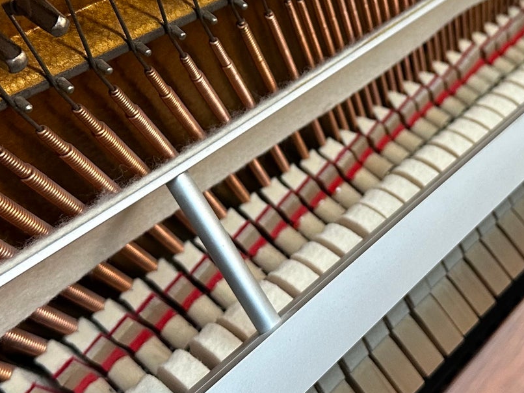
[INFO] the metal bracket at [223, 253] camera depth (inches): 13.4
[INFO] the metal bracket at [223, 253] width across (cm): 0.8
